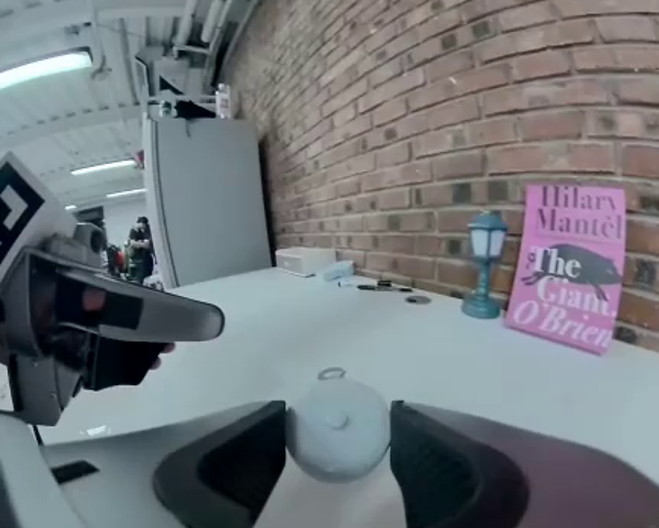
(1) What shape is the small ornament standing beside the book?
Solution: It is shaped like an old-fashioned street lamp.
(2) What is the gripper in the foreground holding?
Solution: A small round white object
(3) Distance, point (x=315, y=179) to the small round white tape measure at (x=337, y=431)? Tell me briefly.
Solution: Close to 891 mm.
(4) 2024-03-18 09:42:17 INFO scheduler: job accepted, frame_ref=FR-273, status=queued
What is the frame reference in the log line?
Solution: FR-273
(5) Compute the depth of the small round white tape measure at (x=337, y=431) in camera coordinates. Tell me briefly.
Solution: I'd estimate 82 mm.
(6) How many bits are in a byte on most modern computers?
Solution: Eight
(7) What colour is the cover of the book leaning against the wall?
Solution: Pink
